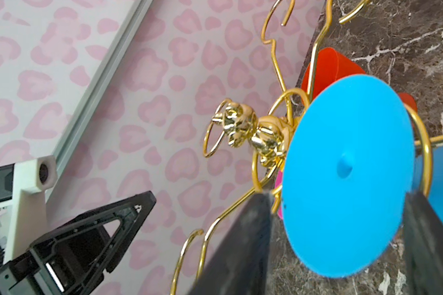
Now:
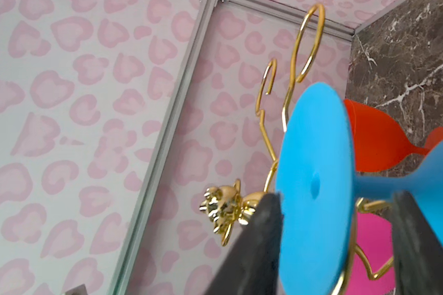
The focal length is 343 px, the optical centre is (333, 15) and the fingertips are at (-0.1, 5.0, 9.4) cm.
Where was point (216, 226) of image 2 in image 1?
[231, 139]
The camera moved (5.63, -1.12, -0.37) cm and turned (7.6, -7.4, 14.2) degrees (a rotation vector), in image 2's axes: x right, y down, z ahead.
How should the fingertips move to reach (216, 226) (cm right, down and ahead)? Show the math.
Match in image 1: (231, 139)
Lens distortion: small
Corrected for the turn = (231, 139) rotated by (-7.6, 7.4, -14.2) degrees = (313, 206)
Parallax in x = 313 - 216 = 97 px
Pixels from centre = 313 - 333 = -20 px
Depth = (focal length · move right - pixels from centre · move ahead) / parallax = (343 · 5.63 - (-20) · (-0.37)) / 97 = (1931.09 - 7.4) / 97 = 1923.69 / 97 = 19.8 cm
Right of the camera ≈ -6.7 cm
Down from the camera ≈ 11.4 cm
From the fingertips = (right, down, depth) - fingertips = (-6.7, 11.4, 19.8) - (-0.1, 5.0, 9.4) = (-6.6, 6.4, 10.4) cm
Between the fingers? no
